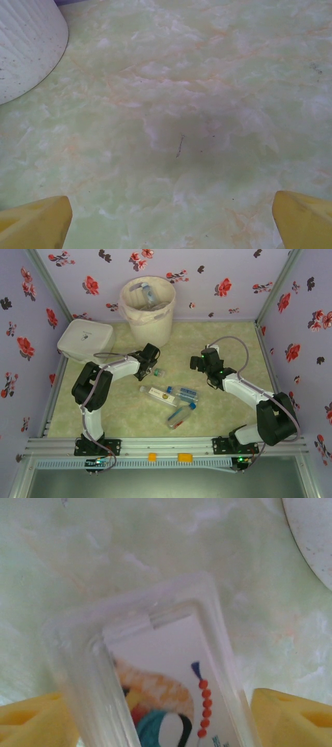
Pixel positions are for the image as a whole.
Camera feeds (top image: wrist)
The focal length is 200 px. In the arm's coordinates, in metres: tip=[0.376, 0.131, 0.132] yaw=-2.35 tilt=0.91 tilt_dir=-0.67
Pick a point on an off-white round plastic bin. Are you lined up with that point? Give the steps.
Off-white round plastic bin: at (26, 47)
Spot straight below the gripper: (189, 215)
Gap right in the picture ≈ -0.188 m
Gap up in the picture ≈ 0.194 m
Picture right, in the arm's axes = (cos(yaw), sin(yaw)) = (cos(-2.35), sin(-2.35)) = (-0.703, -0.711)
Picture up, in the arm's axes = (-sin(yaw), cos(yaw)) = (0.711, -0.703)
Move = gap right * picture right + gap up * picture up = -0.188 * (-0.703, -0.711) + 0.194 * (0.711, -0.703) = (0.270, -0.003) m
New position = tip + move = (0.376, 0.131) + (0.270, -0.003) = (0.646, 0.128) m
Length of the move = sqrt(0.270^2 + (-0.003)^2) = 0.270 m
Lined up (within 0.02 m)? 0.270 >= 0.02, so no
